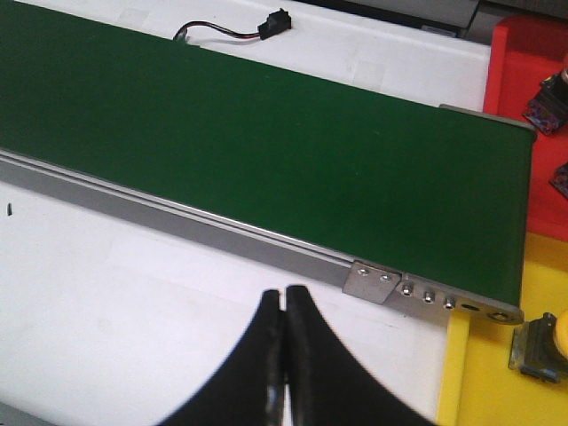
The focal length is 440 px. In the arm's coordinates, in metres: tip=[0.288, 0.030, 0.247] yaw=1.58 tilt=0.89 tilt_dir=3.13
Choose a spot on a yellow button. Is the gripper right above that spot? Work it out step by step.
Yellow button: pixel (561, 330)
Where the gripper would land: (285, 400)
Error right in the image: about 0.170 m
Error up in the image: about 0.036 m
Image right, in the arm's axes = (cos(yaw), sin(yaw)) = (cos(1.58), sin(1.58)) = (-0.009, 1.000)
Image up, in the arm's axes = (-sin(yaw), cos(yaw)) = (-1.000, -0.009)
Move = error right * image right + error up * image up = 0.170 * (-0.009, 1.000) + 0.036 * (-1.000, -0.009) = (-0.038, 0.170) m
Target = tip + move = (0.288, 0.030) + (-0.038, 0.170) = (0.250, 0.200) m
Distance to move = sqrt((-0.038)^2 + 0.170^2) = 0.174 m
Lined up (within 0.02 m)? 0.174 >= 0.02, so no
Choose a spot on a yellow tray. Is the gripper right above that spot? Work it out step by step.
Yellow tray: pixel (482, 392)
Where the gripper would land: (285, 400)
Error right in the image: about 0.145 m
Error up in the image: about 0.011 m
Image right, in the arm's axes = (cos(yaw), sin(yaw)) = (cos(1.58), sin(1.58)) = (-0.009, 1.000)
Image up, in the arm's axes = (-sin(yaw), cos(yaw)) = (-1.000, -0.009)
Move = error right * image right + error up * image up = 0.145 * (-0.009, 1.000) + 0.011 * (-1.000, -0.009) = (-0.012, 0.145) m
Target = tip + move = (0.288, 0.030) + (-0.012, 0.145) = (0.276, 0.175) m
Distance to move = sqrt((-0.012)^2 + 0.145^2) = 0.145 m
Lined up (within 0.02 m)? 0.145 >= 0.02, so no
